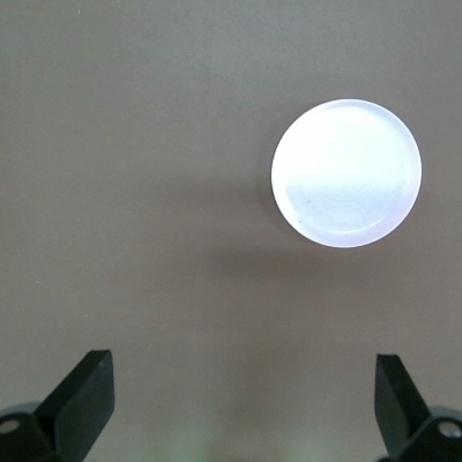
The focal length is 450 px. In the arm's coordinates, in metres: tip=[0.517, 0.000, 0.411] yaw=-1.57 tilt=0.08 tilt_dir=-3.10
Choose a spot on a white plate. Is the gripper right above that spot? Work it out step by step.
White plate: pixel (348, 159)
Where the gripper would land: (264, 186)
Offset right in the picture: about 0.105 m
Offset up in the picture: about 0.033 m
Picture right, in the arm's axes = (cos(yaw), sin(yaw)) = (cos(-1.57), sin(-1.57)) = (0.001, -1.000)
Picture up, in the arm's axes = (-sin(yaw), cos(yaw)) = (1.000, 0.001)
Move = offset right * picture right + offset up * picture up = 0.105 * (0.001, -1.000) + 0.033 * (1.000, 0.001) = (0.033, -0.105) m
New position = tip + move = (0.517, 0.000) + (0.033, -0.105) = (0.550, -0.105) m
Length of the move = sqrt(0.033^2 + (-0.105)^2) = 0.110 m
Lined up (within 0.02 m)? 0.110 >= 0.02, so no
